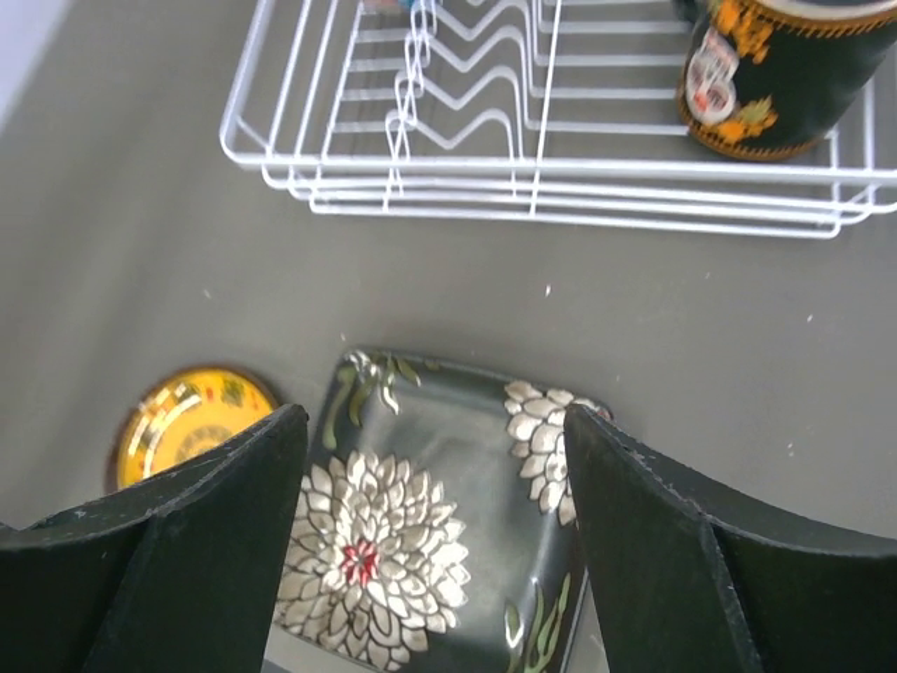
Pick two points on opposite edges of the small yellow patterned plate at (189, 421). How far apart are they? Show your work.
True span ≈ 12.4 cm
Edges: (116, 450), (254, 381)
Span in the image = √((254 − 116)² + (450 − 381)²) = 154 px
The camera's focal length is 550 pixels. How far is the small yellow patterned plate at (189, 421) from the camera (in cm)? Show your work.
Distance from the camera = focal length × true span ÷ span in the image = 550 × 12.4 ÷ 154 = 44.3 cm
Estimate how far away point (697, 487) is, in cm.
9.1
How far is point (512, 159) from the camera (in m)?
0.400
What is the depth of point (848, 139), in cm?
37.5
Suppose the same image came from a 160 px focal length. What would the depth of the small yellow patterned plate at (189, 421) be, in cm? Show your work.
Distance from the camera = focal length × true span ÷ span in the image = 160 × 12.4 ÷ 154 = 12.9 cm
